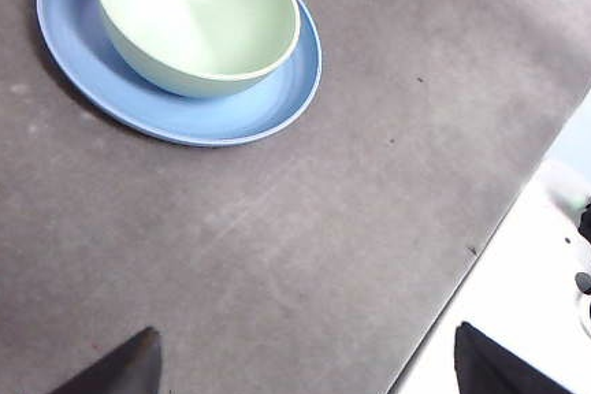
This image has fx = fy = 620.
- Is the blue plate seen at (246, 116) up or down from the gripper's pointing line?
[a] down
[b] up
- [a]
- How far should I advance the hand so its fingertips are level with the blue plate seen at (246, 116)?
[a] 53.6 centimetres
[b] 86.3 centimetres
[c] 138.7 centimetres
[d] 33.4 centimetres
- [d]
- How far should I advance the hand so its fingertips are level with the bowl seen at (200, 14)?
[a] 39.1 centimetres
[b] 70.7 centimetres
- [a]
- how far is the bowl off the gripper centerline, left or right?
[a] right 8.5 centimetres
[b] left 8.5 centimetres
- [b]
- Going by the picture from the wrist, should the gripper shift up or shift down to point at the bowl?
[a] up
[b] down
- [a]
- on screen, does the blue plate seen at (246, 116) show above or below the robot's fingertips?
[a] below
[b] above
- [b]
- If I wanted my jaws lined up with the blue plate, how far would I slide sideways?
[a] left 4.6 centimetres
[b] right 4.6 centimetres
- [a]
